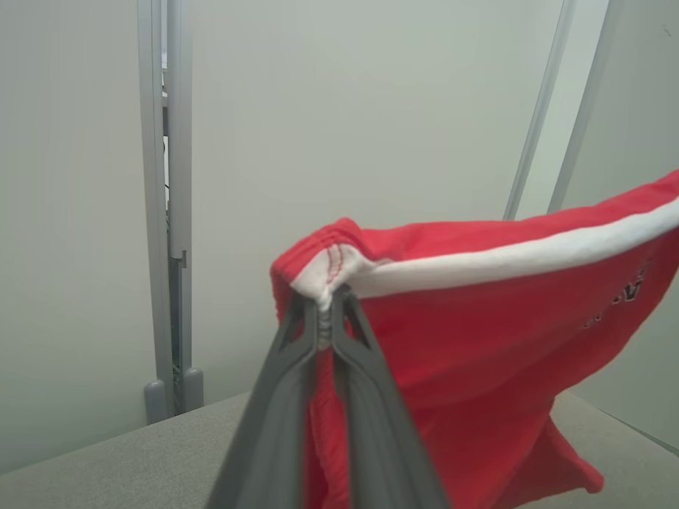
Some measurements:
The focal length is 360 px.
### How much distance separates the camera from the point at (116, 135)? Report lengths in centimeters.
52.3

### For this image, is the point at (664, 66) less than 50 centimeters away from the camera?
no

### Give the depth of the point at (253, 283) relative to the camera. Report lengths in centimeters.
74.9

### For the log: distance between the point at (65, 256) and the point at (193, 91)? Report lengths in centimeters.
32.1

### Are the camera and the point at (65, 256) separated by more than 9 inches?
yes

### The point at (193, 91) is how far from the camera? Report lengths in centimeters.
57.3

